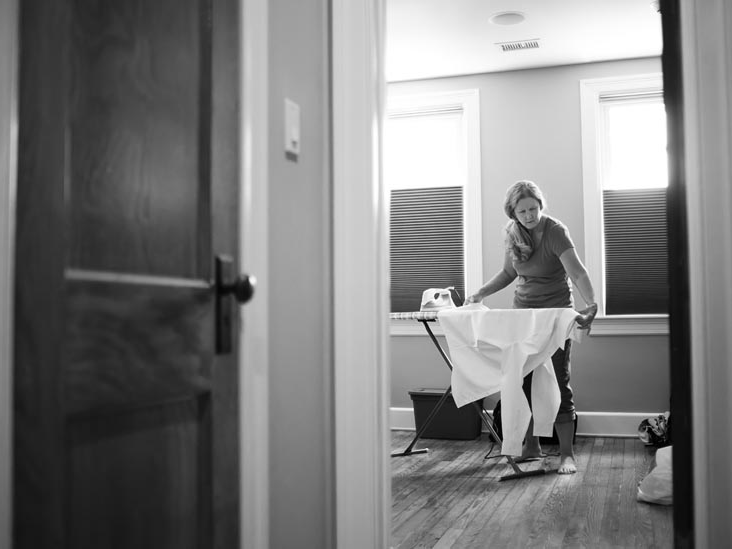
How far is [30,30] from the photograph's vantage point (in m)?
0.88

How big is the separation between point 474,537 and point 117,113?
7.12 ft

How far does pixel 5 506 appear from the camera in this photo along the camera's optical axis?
0.84m

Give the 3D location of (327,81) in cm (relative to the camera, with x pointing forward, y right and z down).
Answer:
(184, -9, -46)

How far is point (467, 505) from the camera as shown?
321cm

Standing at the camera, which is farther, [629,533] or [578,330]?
[578,330]

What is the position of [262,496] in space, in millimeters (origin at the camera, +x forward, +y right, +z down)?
(1421, -192, 411)

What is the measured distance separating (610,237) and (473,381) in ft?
6.30

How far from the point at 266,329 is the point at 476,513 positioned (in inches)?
75.6

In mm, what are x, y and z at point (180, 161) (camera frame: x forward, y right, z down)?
(1175, -285, -174)

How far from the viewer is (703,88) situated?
5.41 feet

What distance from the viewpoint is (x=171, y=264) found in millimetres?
1146

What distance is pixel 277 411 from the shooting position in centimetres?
155

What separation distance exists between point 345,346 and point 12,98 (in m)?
1.06

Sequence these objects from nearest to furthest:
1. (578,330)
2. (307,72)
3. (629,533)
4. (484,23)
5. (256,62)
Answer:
(256,62), (307,72), (629,533), (578,330), (484,23)

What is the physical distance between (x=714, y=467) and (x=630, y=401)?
3.64m

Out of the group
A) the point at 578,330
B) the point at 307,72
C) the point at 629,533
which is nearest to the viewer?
the point at 307,72

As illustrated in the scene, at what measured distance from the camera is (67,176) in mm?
895

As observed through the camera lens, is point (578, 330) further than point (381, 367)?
Yes

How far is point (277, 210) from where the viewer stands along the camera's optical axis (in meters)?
1.58

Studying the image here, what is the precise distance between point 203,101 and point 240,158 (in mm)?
151

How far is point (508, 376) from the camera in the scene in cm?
366

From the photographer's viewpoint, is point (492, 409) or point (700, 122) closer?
point (700, 122)
